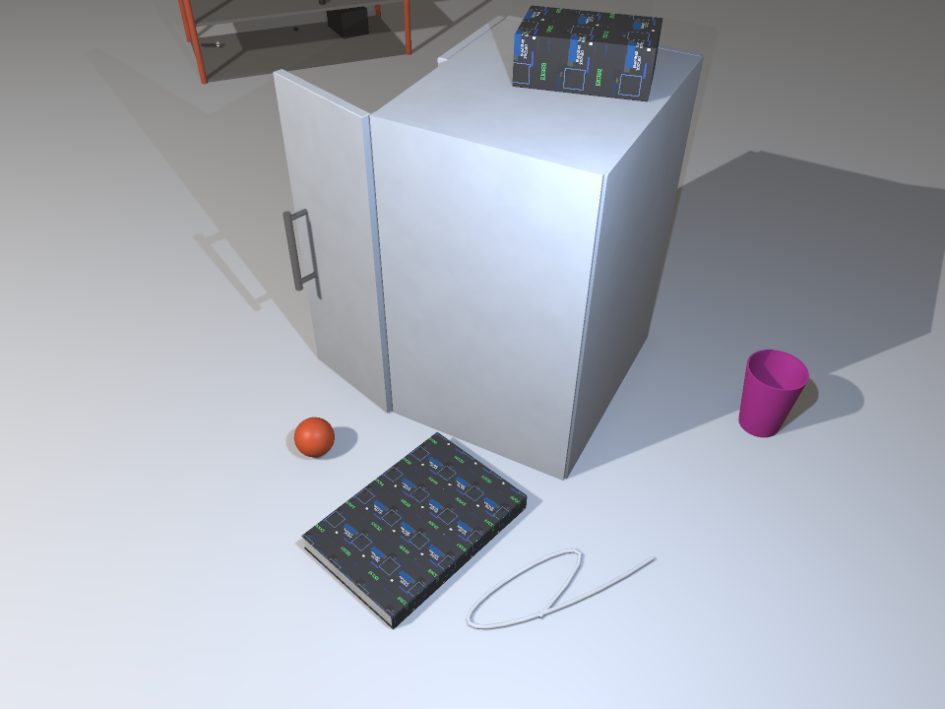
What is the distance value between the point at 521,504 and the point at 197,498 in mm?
440

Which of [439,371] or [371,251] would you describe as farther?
[439,371]

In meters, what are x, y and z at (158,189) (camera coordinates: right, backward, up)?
(-0.656, -1.712, 0.345)

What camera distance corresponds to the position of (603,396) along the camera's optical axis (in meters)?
1.193

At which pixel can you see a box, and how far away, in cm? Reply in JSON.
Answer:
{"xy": [586, 52], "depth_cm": 93.1}

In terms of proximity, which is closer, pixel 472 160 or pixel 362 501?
pixel 472 160

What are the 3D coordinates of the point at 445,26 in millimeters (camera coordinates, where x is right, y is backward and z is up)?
(-80, -2415, 969)

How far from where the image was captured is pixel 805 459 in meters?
1.176

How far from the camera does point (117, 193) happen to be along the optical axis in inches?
66.89

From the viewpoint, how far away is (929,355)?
4.412ft

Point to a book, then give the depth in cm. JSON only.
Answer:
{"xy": [413, 527], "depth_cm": 104.9}

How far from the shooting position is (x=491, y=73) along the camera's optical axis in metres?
1.007

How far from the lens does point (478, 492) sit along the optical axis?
42.96 inches

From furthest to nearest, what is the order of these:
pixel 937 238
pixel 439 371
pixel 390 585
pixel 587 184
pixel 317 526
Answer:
pixel 937 238, pixel 439 371, pixel 317 526, pixel 390 585, pixel 587 184

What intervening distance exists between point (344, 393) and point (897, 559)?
2.629 ft

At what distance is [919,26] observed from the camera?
2.451 meters

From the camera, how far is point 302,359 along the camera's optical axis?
4.342 feet

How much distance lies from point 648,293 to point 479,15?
157.1cm

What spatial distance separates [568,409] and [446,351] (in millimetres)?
181
